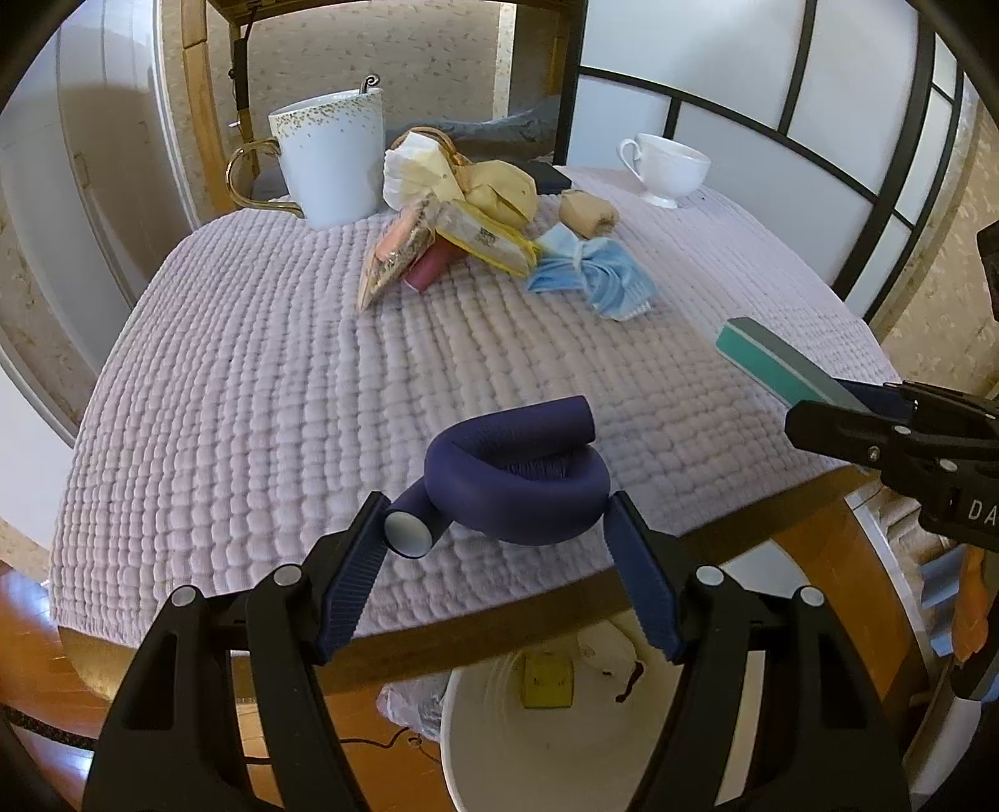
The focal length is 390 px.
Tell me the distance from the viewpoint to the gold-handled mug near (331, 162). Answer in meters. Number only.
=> 0.219
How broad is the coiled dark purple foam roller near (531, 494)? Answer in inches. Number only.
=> 1.4
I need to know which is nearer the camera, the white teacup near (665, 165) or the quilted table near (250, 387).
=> quilted table
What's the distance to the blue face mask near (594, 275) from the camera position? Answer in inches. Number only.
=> 7.8
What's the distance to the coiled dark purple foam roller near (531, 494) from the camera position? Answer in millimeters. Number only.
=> 99
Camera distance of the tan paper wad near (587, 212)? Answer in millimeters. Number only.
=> 259
